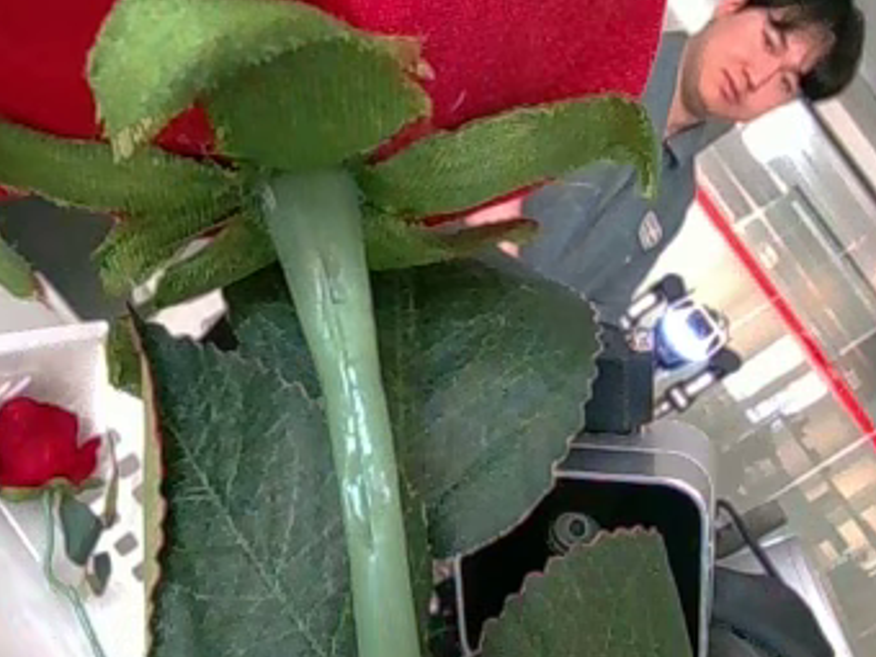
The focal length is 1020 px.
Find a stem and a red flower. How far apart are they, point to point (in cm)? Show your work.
Stem: pixel (318, 233), depth: about 8.6 cm
Red flower: pixel (21, 444), depth: about 73.1 cm
Difference across the image: about 28.7 cm
Depth difference = 73.1 - 8.6 = 64.5 cm
Straight-line distance = sqrt(difference across the image^2 + depth difference^2) = sqrt(28.7^2 + 64.5^2) = 70.6 cm
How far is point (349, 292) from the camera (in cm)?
8.6
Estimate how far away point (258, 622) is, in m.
0.09
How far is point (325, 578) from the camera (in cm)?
8.9
